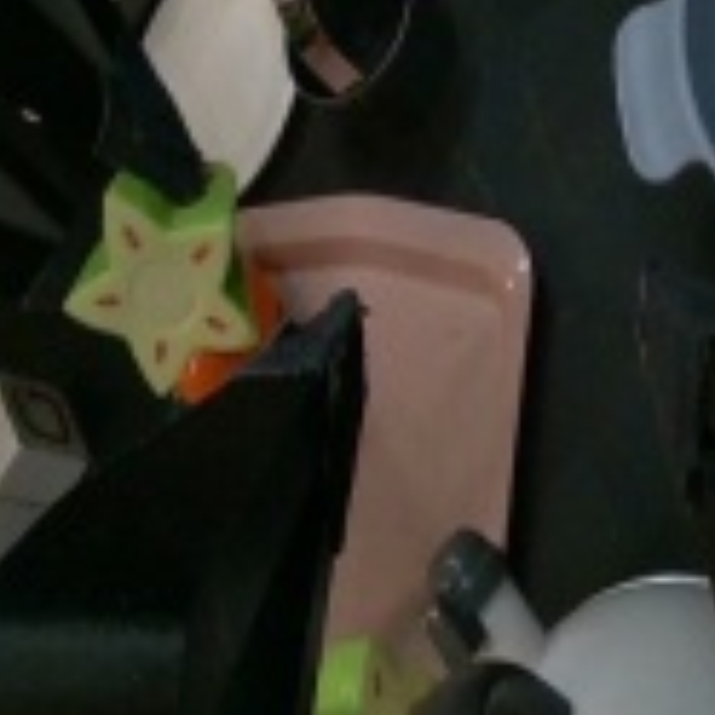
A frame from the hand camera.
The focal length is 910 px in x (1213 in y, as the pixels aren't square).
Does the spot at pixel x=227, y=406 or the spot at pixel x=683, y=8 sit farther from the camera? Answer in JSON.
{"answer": "spot at pixel x=683, y=8"}
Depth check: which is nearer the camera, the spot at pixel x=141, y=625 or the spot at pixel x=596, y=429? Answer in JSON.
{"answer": "spot at pixel x=141, y=625"}
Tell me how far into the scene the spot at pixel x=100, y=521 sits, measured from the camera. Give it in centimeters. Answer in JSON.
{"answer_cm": 8.9}
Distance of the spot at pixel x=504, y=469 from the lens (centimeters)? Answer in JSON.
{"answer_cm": 27.9}
